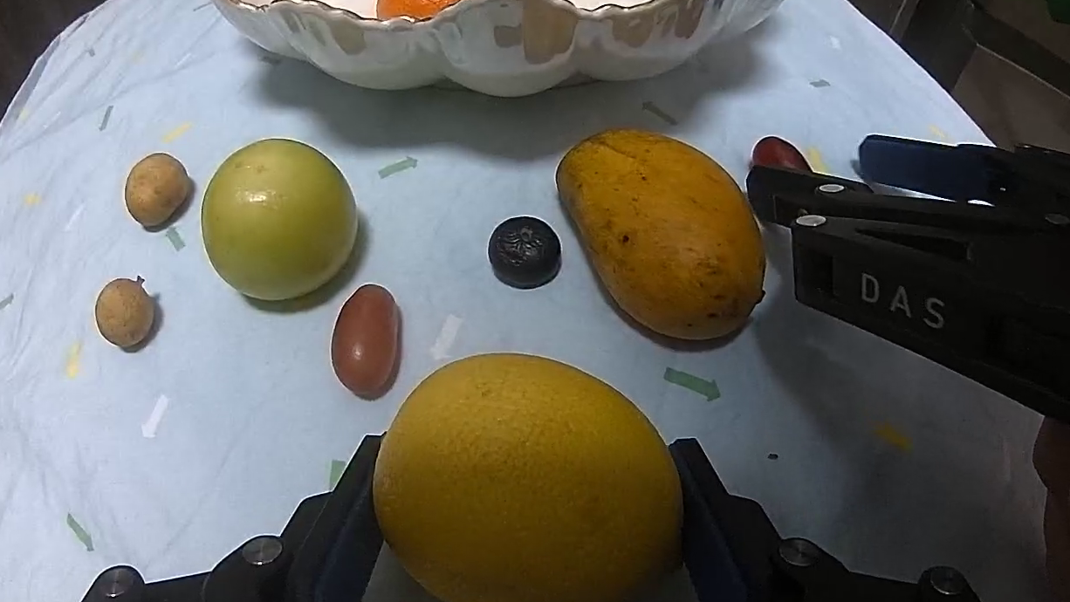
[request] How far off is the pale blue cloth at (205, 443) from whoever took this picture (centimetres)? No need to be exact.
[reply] ~13 cm
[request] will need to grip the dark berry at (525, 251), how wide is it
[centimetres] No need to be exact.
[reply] ~2 cm
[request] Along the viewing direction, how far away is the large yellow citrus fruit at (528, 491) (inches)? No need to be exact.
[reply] ~3 in
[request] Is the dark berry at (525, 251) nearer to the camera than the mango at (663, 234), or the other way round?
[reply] The mango
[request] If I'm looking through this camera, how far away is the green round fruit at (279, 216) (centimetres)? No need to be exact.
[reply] ~13 cm
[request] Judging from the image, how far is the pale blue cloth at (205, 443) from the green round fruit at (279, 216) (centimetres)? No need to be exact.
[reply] ~7 cm
